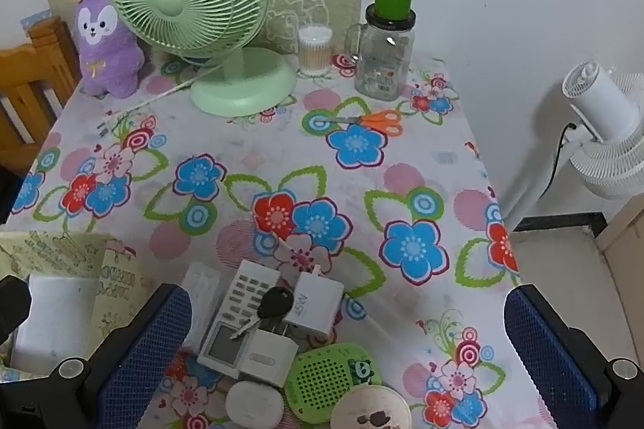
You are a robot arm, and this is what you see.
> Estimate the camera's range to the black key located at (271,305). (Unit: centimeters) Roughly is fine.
35 centimeters, roughly.
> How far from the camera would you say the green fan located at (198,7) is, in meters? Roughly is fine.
The green fan located at (198,7) sits about 0.36 meters away.
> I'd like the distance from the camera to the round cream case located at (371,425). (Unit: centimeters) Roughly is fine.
Approximately 29 centimeters.
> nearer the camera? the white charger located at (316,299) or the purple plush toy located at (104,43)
The white charger, by the look of it.
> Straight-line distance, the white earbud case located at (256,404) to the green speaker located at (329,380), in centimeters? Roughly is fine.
Somewhere around 8 centimeters.
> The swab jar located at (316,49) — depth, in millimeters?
Estimated at 579 millimeters.
